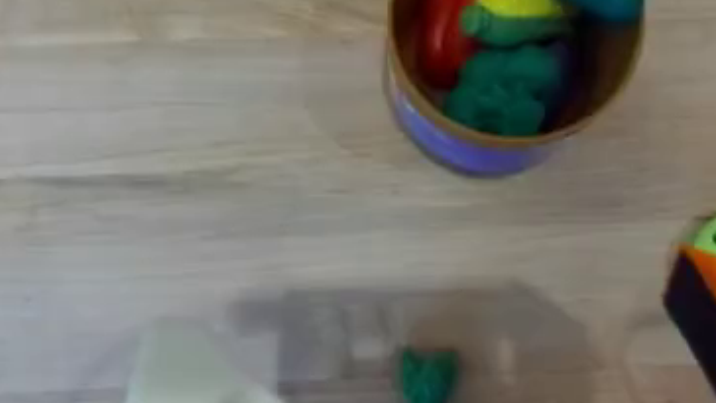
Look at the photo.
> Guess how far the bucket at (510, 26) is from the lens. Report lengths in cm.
39.2 cm
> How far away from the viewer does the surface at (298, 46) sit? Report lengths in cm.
49.0 cm
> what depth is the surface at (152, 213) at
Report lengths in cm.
46.2 cm
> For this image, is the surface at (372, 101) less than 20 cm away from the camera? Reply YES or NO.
NO
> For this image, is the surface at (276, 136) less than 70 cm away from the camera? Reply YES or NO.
YES
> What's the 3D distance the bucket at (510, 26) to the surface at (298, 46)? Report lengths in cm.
15.7 cm
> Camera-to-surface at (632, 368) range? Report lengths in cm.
44.4 cm
